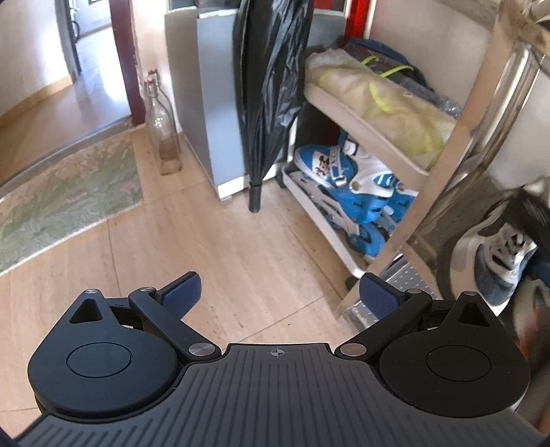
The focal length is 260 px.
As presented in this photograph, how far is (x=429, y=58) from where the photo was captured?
355 mm

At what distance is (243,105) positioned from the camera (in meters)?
0.44

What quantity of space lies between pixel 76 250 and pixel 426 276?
78.9 cm

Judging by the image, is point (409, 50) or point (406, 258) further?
point (409, 50)

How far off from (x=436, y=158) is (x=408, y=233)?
10.4 cm

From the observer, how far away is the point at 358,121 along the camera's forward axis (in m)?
0.34

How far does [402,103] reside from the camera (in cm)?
29.3

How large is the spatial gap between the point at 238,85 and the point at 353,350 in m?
0.47

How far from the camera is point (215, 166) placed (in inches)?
22.29

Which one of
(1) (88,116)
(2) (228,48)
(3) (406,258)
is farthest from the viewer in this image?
(1) (88,116)

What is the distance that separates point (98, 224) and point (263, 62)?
61.5cm

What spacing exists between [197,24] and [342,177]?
14.95 inches

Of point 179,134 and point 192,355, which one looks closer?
point 192,355

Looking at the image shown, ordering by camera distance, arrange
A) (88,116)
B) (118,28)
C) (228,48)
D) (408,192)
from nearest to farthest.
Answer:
1. (228,48)
2. (408,192)
3. (118,28)
4. (88,116)

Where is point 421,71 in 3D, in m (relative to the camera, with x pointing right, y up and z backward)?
(0.272, 0.280, -0.384)

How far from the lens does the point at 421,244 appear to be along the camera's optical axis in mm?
254

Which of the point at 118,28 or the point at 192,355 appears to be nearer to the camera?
the point at 192,355

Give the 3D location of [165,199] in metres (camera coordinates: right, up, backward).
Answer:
(-0.322, 0.048, -0.668)

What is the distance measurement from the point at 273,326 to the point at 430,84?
0.57 m

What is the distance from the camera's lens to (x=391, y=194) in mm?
445

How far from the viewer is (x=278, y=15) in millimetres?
288

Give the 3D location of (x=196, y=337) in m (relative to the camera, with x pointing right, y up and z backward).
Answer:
(-0.025, -0.035, -0.067)

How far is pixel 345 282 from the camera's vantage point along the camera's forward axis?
54.6cm
